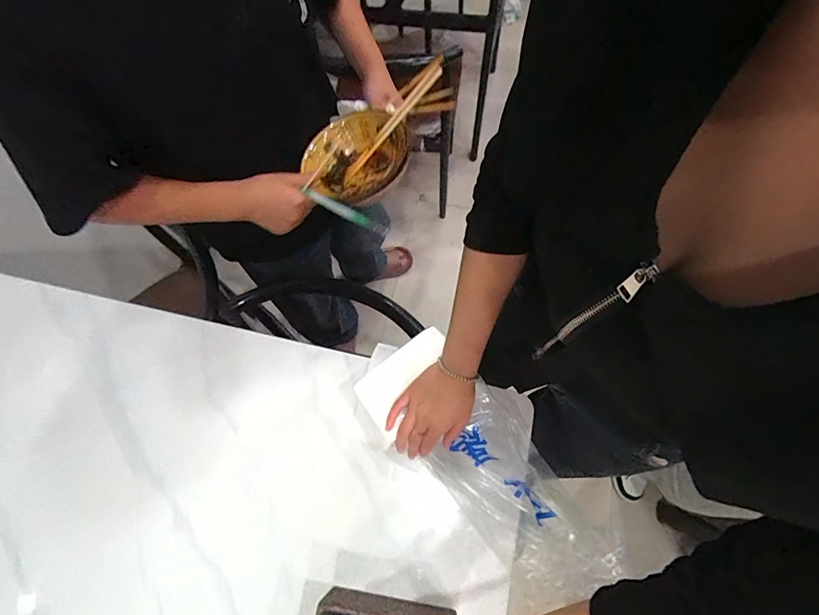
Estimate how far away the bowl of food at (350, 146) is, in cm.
63.8
